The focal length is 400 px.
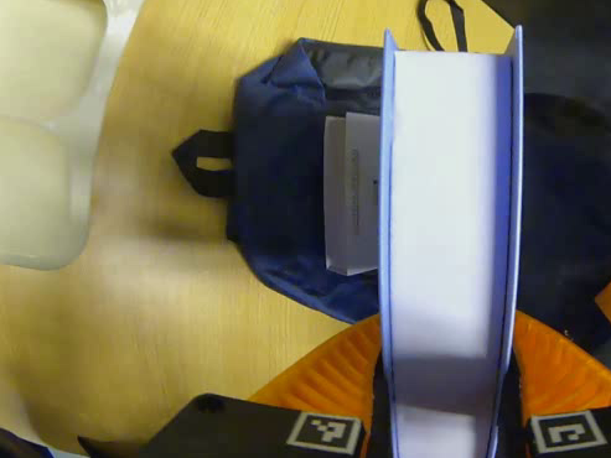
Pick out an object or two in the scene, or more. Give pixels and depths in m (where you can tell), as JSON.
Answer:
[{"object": "open bag", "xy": [586, 219], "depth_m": 0.205}, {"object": "table", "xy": [207, 9], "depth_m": 0.316}, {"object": "white tray", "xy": [34, 72]}]

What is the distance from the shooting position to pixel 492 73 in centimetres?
9.2

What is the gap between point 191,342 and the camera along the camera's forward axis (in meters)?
0.362

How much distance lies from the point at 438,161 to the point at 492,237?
2.9 centimetres

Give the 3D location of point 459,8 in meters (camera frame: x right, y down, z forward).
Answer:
(0.213, -0.380, 0.479)

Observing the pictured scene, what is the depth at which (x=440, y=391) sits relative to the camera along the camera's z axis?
0.386 feet

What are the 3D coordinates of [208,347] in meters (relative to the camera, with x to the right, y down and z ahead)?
(-0.104, 0.133, 0.373)

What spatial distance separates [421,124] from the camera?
0.102 m

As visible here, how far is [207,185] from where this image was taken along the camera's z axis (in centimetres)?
35.2

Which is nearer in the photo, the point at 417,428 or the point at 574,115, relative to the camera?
the point at 417,428

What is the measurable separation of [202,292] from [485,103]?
0.328 meters

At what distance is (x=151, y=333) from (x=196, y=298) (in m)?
0.061

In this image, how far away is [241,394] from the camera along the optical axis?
394 mm

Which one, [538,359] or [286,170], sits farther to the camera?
[286,170]

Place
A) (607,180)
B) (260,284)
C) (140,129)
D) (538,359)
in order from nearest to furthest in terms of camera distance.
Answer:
(538,359) < (607,180) < (140,129) < (260,284)

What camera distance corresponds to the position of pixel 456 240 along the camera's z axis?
106mm

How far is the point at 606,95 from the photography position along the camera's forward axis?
47.3cm

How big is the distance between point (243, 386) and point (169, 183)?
0.786 feet
